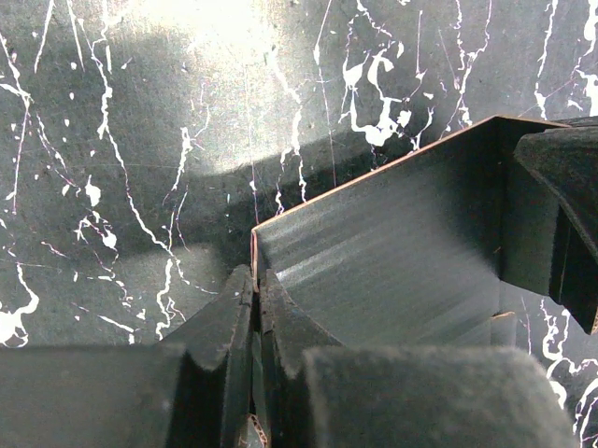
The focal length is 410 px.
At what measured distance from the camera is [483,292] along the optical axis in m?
0.240

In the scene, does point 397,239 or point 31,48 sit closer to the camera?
point 31,48

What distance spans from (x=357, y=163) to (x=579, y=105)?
129mm

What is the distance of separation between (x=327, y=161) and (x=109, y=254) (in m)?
0.109

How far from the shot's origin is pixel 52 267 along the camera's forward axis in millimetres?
170

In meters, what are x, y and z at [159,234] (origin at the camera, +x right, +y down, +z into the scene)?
(-0.064, 0.005, 0.180)

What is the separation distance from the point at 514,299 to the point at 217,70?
224mm

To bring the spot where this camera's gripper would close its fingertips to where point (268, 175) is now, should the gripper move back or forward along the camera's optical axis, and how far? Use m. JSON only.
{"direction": "forward", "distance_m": 0.038}

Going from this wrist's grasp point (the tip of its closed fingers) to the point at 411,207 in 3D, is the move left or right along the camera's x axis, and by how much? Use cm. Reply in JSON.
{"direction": "right", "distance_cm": 6.6}

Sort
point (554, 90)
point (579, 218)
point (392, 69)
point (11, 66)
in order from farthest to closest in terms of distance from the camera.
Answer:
point (554, 90) > point (392, 69) > point (579, 218) > point (11, 66)

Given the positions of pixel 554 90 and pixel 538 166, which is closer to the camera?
pixel 538 166

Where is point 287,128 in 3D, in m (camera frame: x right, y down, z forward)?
(-0.006, -0.043, 0.181)

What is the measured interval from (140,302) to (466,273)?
17.0 cm

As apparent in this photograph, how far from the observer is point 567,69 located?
217 mm

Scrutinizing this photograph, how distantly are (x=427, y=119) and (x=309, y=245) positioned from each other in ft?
0.296

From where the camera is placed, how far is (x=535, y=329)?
0.937 ft

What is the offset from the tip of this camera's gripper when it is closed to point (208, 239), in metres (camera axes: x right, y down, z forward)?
(-0.027, -0.012, 0.040)

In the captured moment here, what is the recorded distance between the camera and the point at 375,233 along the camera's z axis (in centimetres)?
18.2

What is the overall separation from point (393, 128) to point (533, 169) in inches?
2.41

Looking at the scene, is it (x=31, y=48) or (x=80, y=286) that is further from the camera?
(x=80, y=286)

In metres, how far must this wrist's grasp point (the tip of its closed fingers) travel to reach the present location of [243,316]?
0.049

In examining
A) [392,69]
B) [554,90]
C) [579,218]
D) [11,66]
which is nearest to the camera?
[11,66]

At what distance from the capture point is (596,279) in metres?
0.184

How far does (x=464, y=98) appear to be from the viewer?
20.4 cm

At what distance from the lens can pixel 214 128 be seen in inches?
6.74

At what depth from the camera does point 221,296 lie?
0.112 m

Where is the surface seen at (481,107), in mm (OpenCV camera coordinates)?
(90, -58, 209)
